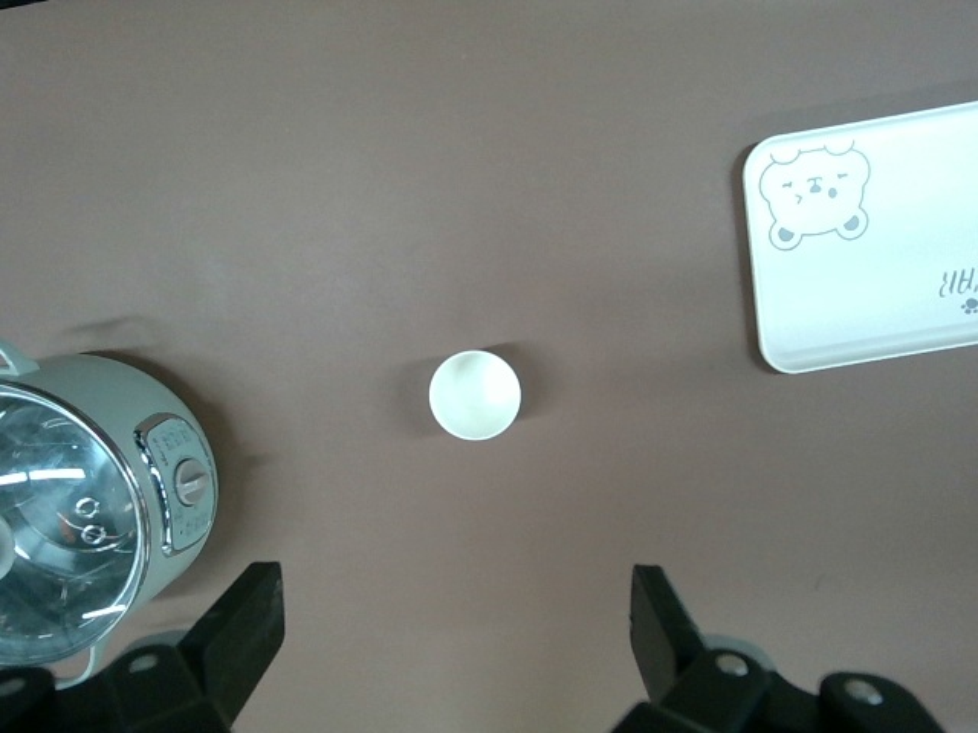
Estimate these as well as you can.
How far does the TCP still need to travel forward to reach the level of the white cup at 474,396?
~13.3 inches
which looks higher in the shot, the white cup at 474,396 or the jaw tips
the white cup at 474,396
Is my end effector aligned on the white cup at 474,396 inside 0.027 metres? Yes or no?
yes
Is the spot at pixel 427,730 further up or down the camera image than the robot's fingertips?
down
